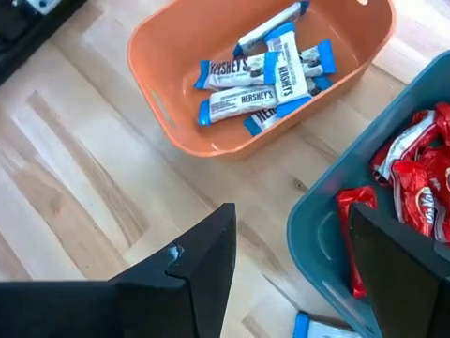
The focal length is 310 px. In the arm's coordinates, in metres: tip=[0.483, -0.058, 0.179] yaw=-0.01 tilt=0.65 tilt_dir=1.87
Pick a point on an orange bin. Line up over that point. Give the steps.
Orange bin: at (192, 33)
Spot straight below the gripper: (327, 236)
Offset right in the picture ≈ -0.119 m
Offset up in the picture ≈ 0.192 m
Picture right, in the arm's axes = (cos(yaw), sin(yaw)) = (cos(-0.01), sin(-0.01)) = (1.000, -0.010)
Picture up, in the arm's axes = (-sin(yaw), cos(yaw)) = (0.010, 1.000)
Move = offset right * picture right + offset up * picture up = -0.119 * (1.000, -0.010) + 0.192 * (0.010, 1.000) = (-0.117, 0.193) m
Target = tip + move = (0.483, -0.058) + (-0.117, 0.193) = (0.366, 0.135) m
Length of the move = sqrt((-0.117)^2 + 0.193^2) = 0.226 m
Already lined up (within 0.02 m)? 0.226 >= 0.02, so no
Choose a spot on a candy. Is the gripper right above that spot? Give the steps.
Candy: at (240, 99)
Spot straight below the gripper: (327, 236)
Offset right in the picture ≈ -0.077 m
Offset up in the picture ≈ 0.129 m
Picture right, in the arm's axes = (cos(yaw), sin(yaw)) = (cos(-0.01), sin(-0.01)) = (1.000, -0.010)
Picture up, in the arm's axes = (-sin(yaw), cos(yaw)) = (0.010, 1.000)
Move = offset right * picture right + offset up * picture up = -0.077 * (1.000, -0.010) + 0.129 * (0.010, 1.000) = (-0.076, 0.130) m
Target = tip + move = (0.483, -0.058) + (-0.076, 0.130) = (0.407, 0.072) m
Length of the move = sqrt((-0.076)^2 + 0.130^2) = 0.151 m
Lined up (within 0.02 m)? 0.151 >= 0.02, so no
